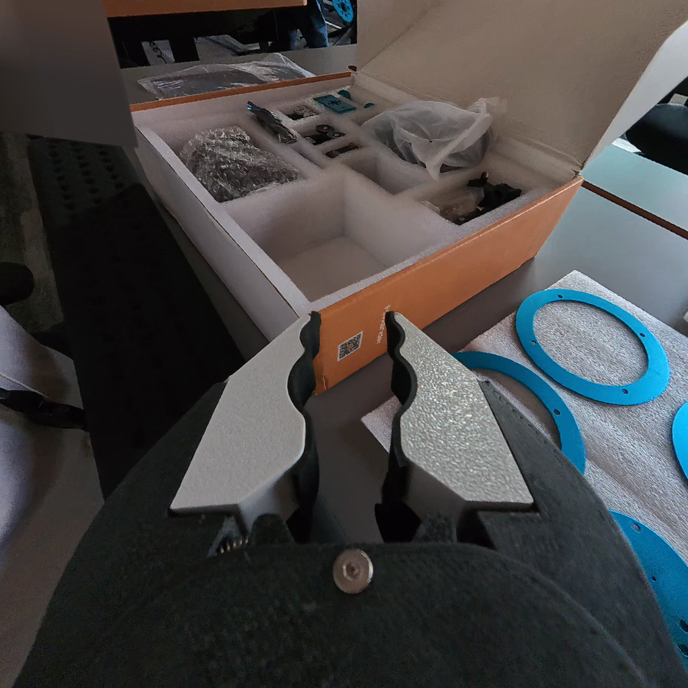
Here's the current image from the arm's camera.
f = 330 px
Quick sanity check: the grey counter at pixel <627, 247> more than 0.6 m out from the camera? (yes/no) no
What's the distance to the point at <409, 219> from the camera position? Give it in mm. 259 mm
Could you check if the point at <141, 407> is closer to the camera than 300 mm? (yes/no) yes
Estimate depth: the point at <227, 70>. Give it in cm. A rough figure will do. 66 cm
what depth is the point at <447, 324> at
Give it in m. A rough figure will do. 0.28 m
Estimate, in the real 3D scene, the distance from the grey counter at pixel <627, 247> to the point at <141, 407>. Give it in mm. 489 mm
